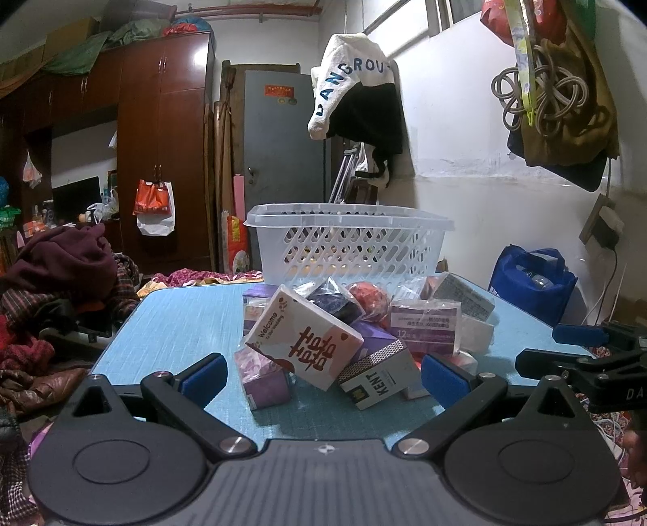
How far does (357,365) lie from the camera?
216 mm

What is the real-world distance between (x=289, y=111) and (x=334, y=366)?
2.83m

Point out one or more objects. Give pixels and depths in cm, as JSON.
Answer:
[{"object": "grey door", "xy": [283, 162], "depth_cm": 261.7}, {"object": "dark wooden wardrobe", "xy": [162, 154], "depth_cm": 200.5}]

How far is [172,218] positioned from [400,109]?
1.84m

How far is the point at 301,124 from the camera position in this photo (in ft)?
8.31

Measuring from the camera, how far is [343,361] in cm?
21.1

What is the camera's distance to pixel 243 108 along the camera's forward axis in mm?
2339

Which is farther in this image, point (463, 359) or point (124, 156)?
point (124, 156)

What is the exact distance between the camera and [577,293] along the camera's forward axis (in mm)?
578

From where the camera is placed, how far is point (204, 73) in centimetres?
186.4

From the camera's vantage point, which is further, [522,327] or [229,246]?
[229,246]

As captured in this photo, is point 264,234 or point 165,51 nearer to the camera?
point 264,234

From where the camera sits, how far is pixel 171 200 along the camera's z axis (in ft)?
6.90

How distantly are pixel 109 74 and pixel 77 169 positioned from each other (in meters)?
1.05

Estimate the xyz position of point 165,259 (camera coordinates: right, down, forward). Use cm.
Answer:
(-132.3, -23.1, 228.0)

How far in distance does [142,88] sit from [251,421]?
2.73 meters

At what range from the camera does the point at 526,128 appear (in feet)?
1.54

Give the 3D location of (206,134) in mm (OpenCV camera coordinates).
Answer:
(-967, -1265, 2133)
